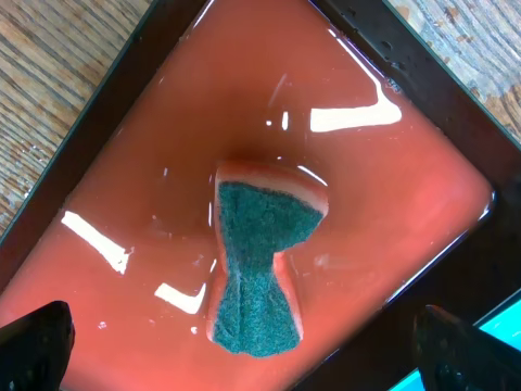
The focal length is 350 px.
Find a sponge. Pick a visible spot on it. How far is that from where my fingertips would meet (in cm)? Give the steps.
Where the fingertips would meet: at (241, 321), depth ≈ 9.5 cm
Sponge: at (270, 201), depth ≈ 14.8 cm
Forward = object depth − fingertip depth = 14.8 − 9.5 = 5.3 cm
Right of the fingertips ≈ 1.2 cm
Down from the fingertips ≈ -3.2 cm
Straight-line distance = √(forward² + right² + down²) = √(5.3² + 1.2² + (-3.2)²) = 6.3 cm
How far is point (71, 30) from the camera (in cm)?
15.1
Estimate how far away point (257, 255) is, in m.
0.158
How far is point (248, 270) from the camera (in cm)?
16.1
